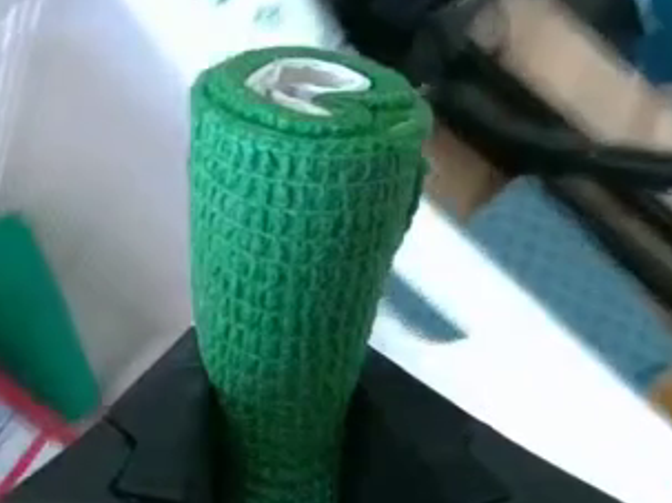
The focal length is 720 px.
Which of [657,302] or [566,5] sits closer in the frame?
[657,302]

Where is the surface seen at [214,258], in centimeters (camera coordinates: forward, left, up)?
(7.6, 1.3, -0.1)

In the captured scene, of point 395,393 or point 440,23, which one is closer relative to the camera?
point 395,393

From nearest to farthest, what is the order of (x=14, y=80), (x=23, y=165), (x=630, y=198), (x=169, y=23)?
(x=169, y=23) < (x=14, y=80) < (x=23, y=165) < (x=630, y=198)

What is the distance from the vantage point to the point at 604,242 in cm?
58.3

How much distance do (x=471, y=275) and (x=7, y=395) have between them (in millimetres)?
178

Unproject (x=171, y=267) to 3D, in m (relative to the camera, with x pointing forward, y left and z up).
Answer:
(0.311, 0.073, -0.007)

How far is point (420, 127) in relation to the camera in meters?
0.075

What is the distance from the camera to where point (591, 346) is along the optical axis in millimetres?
483

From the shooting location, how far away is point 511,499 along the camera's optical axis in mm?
64

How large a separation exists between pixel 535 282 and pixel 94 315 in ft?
0.926

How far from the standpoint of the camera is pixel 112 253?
323 millimetres

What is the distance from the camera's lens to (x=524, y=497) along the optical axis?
64 millimetres

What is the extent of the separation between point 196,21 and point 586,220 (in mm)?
437

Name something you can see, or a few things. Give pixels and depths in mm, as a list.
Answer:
- green roll [302,216]: 71 mm
- white core [302,83]: 82 mm

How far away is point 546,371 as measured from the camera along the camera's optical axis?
248 mm

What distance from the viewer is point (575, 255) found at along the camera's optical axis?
0.506 meters

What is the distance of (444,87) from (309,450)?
46.7cm
